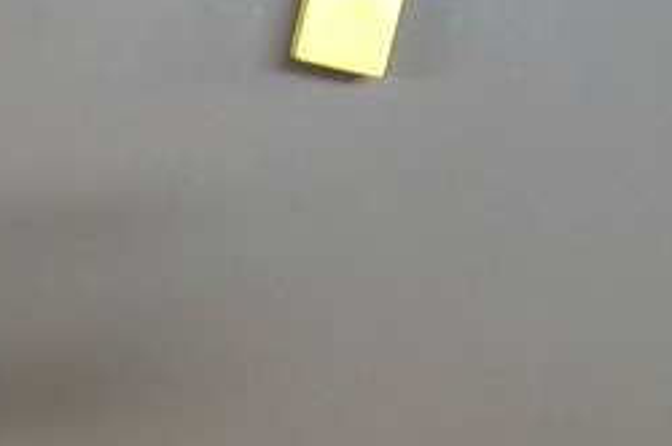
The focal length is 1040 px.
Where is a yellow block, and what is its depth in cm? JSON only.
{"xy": [348, 22], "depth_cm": 58.0}
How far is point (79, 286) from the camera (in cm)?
65.2
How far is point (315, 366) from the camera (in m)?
0.66
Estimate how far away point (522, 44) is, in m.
0.61
